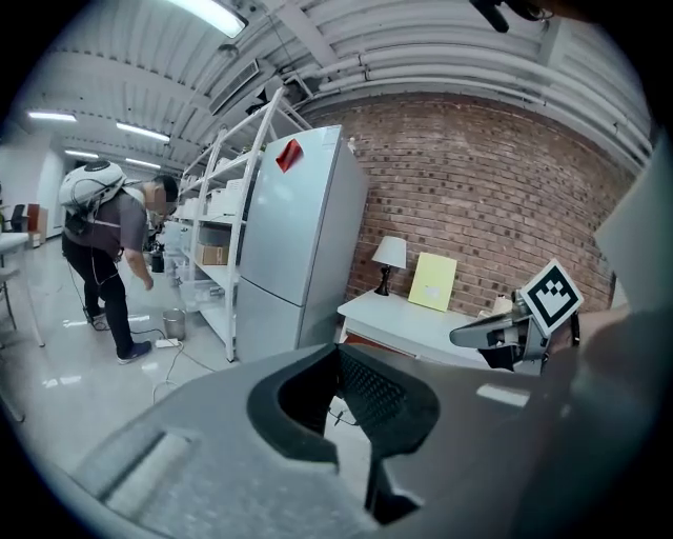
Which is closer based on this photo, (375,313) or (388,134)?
(375,313)

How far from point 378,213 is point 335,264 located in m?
0.523

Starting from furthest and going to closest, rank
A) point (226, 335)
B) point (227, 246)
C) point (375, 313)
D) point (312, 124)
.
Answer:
point (312, 124) > point (227, 246) > point (226, 335) > point (375, 313)

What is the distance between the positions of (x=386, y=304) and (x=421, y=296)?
260 mm

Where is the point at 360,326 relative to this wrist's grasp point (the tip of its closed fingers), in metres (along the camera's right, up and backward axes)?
(0.087, -0.180, -0.493)

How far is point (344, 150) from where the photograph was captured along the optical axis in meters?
0.646

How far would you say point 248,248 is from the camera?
2.655ft

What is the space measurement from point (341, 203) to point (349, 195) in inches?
4.40

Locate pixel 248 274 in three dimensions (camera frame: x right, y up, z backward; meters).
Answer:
(-0.482, -0.035, -0.811)

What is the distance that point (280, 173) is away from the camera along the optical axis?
0.699 metres

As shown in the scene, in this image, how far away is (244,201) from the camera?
798mm

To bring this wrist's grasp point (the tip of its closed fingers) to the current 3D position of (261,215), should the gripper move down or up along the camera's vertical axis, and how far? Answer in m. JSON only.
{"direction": "up", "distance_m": 0.328}

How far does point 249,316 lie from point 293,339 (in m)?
0.334

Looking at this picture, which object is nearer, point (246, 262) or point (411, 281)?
point (246, 262)

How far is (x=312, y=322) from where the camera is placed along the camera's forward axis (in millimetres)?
805

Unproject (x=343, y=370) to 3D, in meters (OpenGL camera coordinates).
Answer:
(0.005, -0.068, -0.095)

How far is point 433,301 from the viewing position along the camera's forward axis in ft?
2.718

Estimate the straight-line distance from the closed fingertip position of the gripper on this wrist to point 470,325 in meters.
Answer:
0.194

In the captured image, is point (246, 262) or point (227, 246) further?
point (227, 246)

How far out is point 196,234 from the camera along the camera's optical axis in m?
1.221

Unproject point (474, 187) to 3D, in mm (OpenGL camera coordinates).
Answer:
(908, 525, -778)

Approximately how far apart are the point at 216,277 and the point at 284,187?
772 mm

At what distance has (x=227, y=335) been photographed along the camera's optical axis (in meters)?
0.890

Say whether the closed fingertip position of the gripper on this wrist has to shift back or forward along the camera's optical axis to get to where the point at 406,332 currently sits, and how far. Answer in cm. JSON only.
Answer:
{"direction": "forward", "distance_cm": 39.5}

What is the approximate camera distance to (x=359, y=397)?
0.080 metres

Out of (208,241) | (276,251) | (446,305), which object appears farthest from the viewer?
(208,241)

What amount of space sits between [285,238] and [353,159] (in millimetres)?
554
